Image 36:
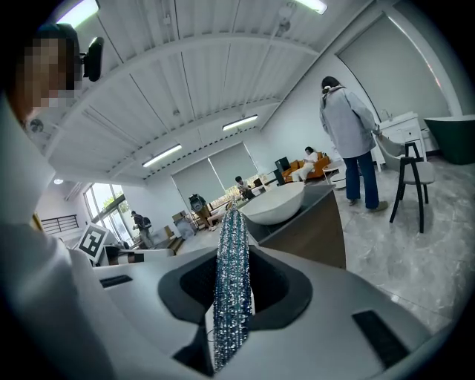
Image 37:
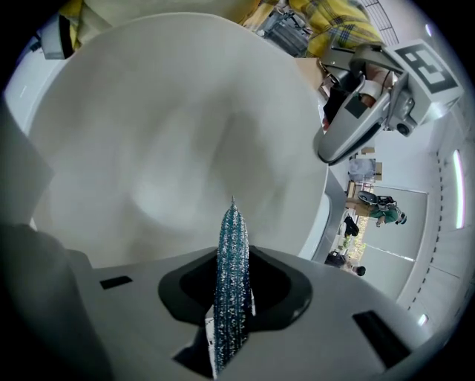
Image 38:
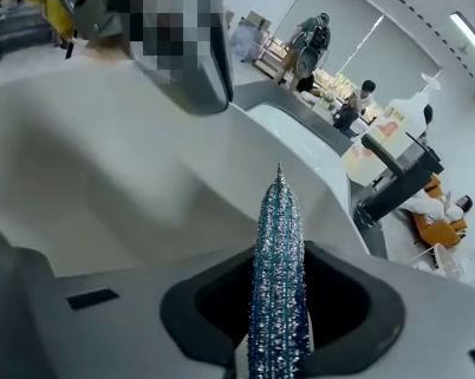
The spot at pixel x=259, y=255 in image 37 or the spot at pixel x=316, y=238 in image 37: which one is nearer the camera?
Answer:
The spot at pixel x=259, y=255 in image 37
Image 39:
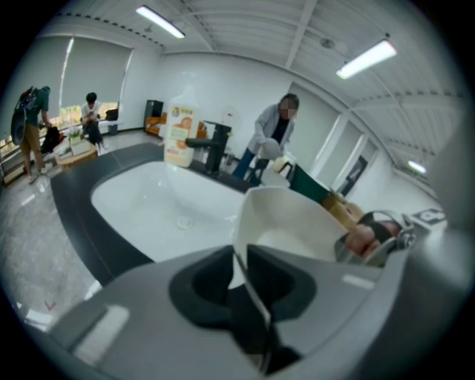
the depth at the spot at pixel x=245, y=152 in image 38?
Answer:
0.17 m
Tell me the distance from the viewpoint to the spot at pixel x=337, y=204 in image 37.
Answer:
0.40 m
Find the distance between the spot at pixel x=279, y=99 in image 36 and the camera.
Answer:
2.85 m
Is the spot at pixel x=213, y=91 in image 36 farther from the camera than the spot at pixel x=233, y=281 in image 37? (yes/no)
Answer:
Yes
